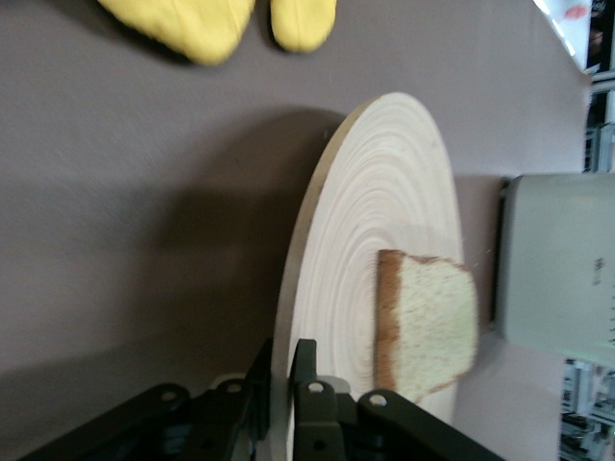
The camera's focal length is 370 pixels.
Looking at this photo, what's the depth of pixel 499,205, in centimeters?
53.0
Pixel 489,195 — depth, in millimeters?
500
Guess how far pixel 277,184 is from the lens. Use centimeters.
22.5
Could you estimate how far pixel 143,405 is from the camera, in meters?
0.107
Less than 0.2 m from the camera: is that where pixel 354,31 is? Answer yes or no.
no
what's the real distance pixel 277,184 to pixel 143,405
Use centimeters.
14.5
